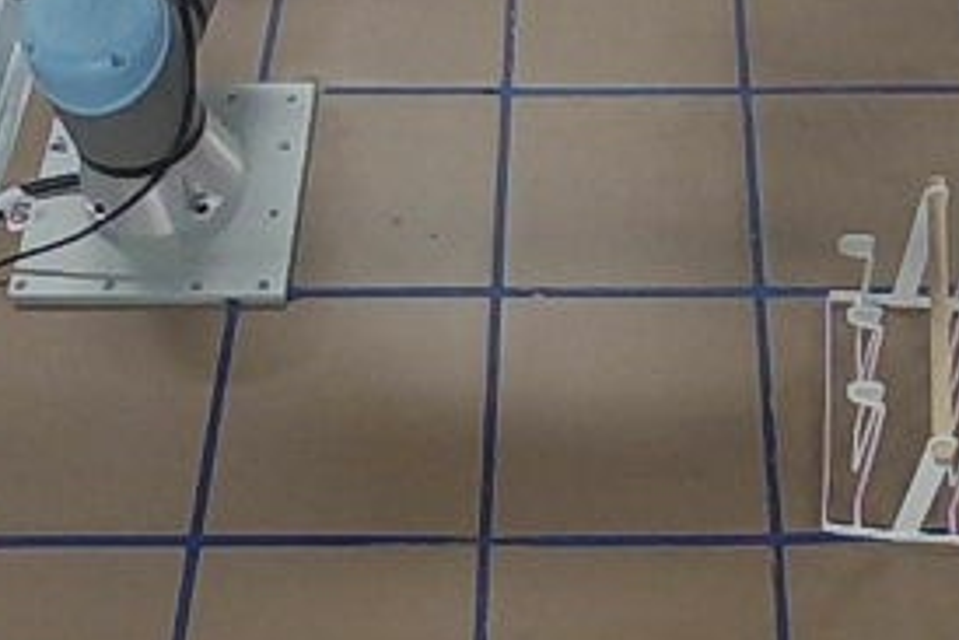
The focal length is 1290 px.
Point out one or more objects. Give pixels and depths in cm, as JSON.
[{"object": "white wire cup rack", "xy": [897, 431], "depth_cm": 110.3}]
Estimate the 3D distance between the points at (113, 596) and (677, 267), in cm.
55.9
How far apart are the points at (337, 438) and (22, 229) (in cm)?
38.0
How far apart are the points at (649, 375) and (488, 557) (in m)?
0.217
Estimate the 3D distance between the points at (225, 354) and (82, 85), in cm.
26.0
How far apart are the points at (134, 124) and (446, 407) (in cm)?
34.9
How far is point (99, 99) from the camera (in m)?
1.037
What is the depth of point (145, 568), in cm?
105.3
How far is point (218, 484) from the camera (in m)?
1.089
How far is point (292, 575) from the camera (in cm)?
105.1
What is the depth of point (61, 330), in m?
1.161
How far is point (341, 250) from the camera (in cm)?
121.1
